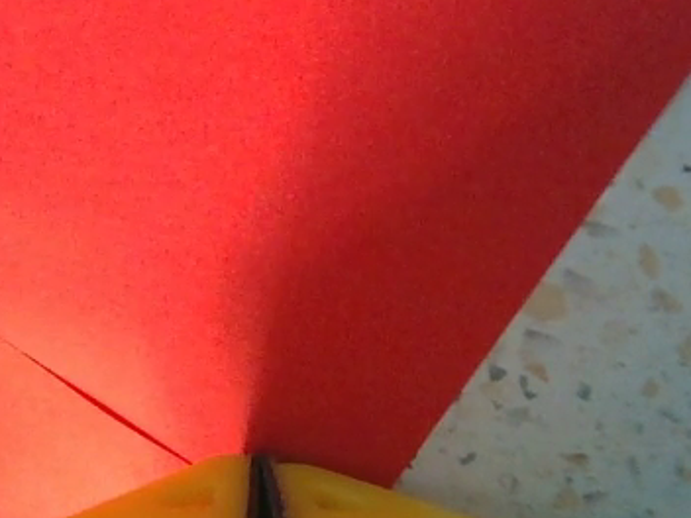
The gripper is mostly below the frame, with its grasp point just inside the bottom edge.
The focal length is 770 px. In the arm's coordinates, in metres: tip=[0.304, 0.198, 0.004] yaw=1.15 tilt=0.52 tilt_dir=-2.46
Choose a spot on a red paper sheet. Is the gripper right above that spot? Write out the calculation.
Red paper sheet: at (226, 59)
Going straight down, the gripper lands at: (269, 495)
Offset right in the picture ≈ -0.004 m
Offset up in the picture ≈ 0.052 m
Picture right, in the arm's axes = (cos(yaw), sin(yaw)) = (cos(1.15), sin(1.15)) = (0.408, 0.913)
Picture up, in the arm's axes = (-sin(yaw), cos(yaw)) = (-0.913, 0.408)
Move = offset right × picture right + offset up × picture up = -0.004 × (0.408, 0.913) + 0.052 × (-0.913, 0.408) = (-0.049, 0.018) m
New position = tip + move = (0.304, 0.198) + (-0.049, 0.018) = (0.255, 0.216) m
Length of the move = √((-0.049)² + 0.018²) = 0.052 m
Lined up (within 0.02 m)? 0.052 ≥ 0.02, so no
